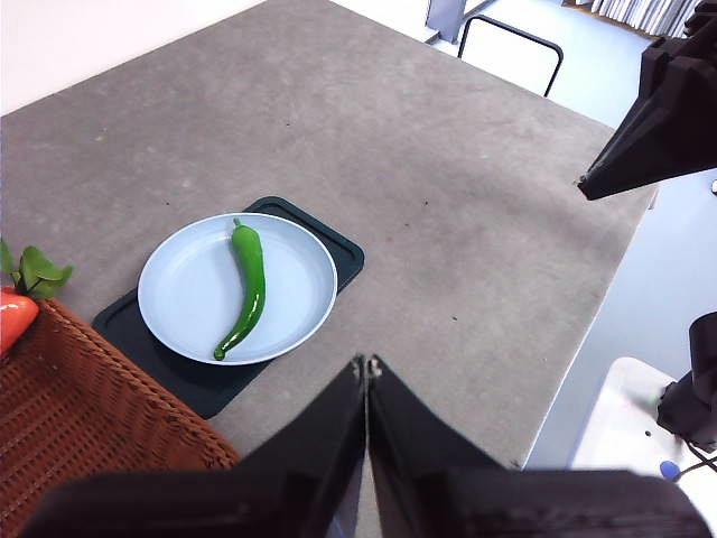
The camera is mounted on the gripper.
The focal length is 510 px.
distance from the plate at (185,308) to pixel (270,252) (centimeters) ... 11.5
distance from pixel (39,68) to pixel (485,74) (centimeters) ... 70.6
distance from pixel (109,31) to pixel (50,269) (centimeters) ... 50.5
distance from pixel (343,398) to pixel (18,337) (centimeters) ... 44.7
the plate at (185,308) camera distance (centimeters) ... 53.4
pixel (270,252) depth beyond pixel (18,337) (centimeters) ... 15.6
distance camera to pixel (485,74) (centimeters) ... 92.2
